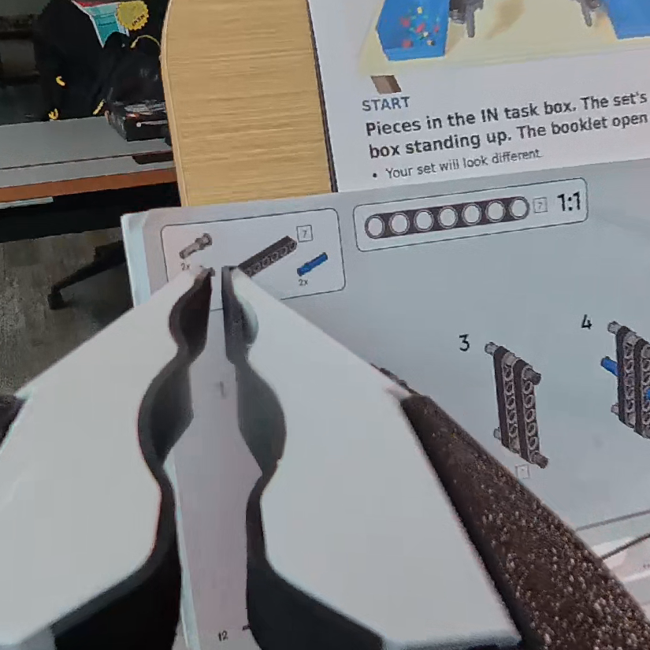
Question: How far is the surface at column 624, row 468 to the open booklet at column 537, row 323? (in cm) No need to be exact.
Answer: 6cm

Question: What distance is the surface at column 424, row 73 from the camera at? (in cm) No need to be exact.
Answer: 20cm

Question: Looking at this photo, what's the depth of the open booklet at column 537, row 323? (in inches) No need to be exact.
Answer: 9in

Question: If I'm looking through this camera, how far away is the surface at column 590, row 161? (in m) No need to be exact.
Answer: 0.23m

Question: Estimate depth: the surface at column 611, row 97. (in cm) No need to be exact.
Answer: 23cm

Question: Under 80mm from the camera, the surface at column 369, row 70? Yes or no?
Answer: no

